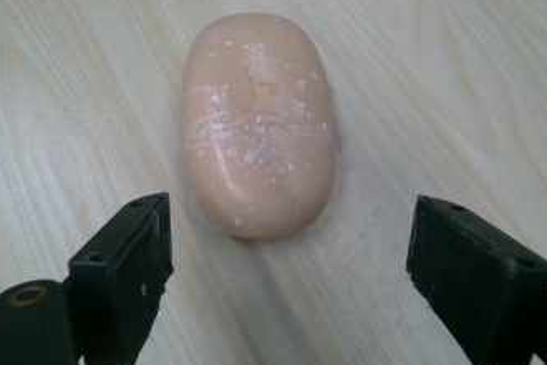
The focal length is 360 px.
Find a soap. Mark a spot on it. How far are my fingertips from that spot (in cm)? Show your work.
Where the fingertips would meet: at (283, 209), depth ≈ 11.2 cm
Soap: at (259, 123), depth ≈ 12.8 cm
Forward = object depth - fingertip depth = 12.8 - 11.2 = 1.6 cm
Right of the fingertips ≈ -0.7 cm
Down from the fingertips ≈ -3.0 cm
Straight-line distance = √(forward² + right² + down²) = √(1.6² + (-0.7)² + (-3.0)²) = 3.5 cm
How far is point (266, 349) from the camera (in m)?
0.138
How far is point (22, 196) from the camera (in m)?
0.145
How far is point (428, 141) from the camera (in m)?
0.159
